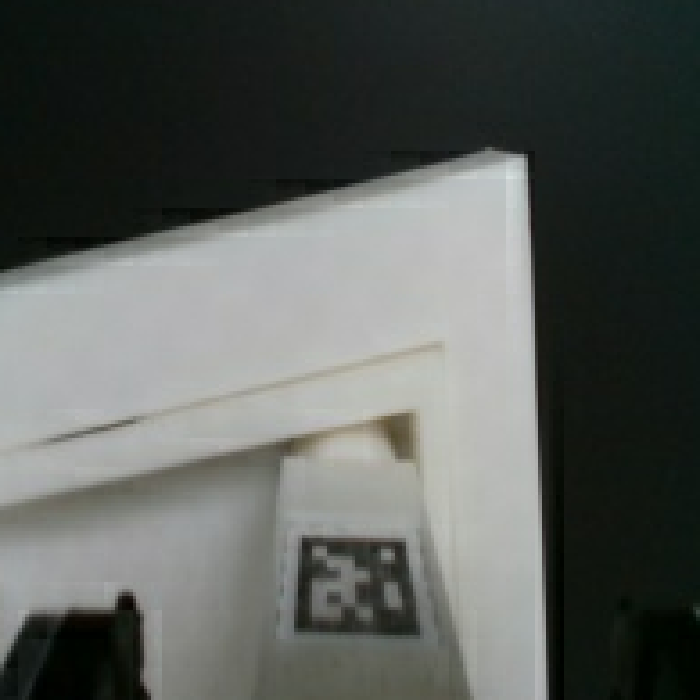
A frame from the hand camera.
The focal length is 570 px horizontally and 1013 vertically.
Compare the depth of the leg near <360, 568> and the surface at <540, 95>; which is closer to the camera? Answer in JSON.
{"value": "leg near <360, 568>"}

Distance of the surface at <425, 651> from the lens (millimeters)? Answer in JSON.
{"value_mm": 89}

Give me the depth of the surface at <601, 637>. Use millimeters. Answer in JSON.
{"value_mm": 169}

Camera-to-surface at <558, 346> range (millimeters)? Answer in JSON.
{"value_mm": 157}

